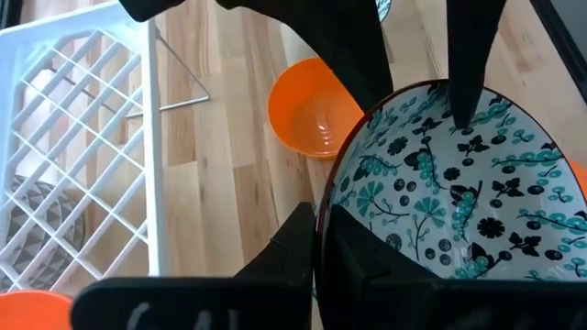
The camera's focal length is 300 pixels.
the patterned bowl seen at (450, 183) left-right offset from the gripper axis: right 6.6 cm
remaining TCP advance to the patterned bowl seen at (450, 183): 3.8 cm
